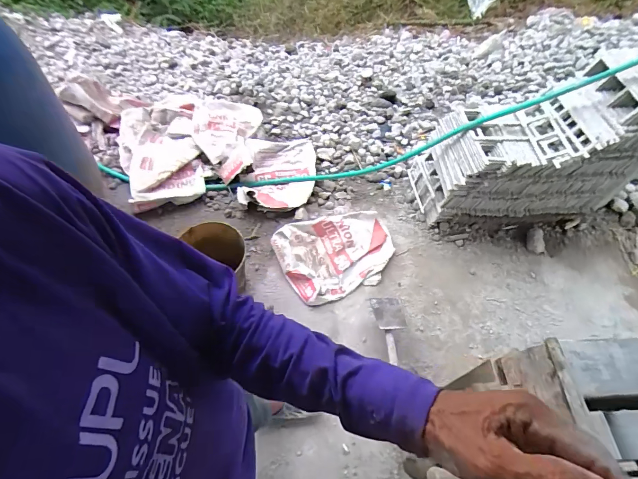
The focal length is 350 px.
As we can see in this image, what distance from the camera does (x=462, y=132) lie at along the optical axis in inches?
63.37

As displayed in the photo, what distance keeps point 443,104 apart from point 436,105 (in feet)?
0.159

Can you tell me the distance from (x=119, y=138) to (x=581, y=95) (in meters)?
2.499

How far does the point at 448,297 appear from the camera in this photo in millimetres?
1596

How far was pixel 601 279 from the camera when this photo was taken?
1.705 metres

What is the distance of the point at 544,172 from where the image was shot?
152.8 cm

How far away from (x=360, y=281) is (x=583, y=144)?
108.2 centimetres

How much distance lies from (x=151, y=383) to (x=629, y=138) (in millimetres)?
1834

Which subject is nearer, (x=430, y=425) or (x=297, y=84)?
(x=430, y=425)

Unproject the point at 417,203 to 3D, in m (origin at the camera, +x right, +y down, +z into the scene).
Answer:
(0.521, -0.191, 1.870)

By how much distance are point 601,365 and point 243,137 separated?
1842mm

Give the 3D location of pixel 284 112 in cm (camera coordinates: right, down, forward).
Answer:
(-23.4, -86.7, 241.8)

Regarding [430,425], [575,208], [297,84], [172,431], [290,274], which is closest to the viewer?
[430,425]

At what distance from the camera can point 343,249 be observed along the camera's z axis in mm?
1694

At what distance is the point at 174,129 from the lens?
2.085 metres

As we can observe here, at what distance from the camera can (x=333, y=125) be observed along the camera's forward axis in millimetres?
2306

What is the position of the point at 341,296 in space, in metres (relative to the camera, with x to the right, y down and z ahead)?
(0.105, 0.260, 1.626)

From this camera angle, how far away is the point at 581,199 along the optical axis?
169.0 centimetres

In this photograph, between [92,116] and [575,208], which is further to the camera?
[92,116]

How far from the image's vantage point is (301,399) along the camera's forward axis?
338 mm

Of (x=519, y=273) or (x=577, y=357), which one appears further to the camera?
(x=519, y=273)

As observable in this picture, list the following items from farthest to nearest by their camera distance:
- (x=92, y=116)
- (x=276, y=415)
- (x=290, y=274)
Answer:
(x=92, y=116), (x=290, y=274), (x=276, y=415)

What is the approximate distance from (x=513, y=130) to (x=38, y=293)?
178.3cm
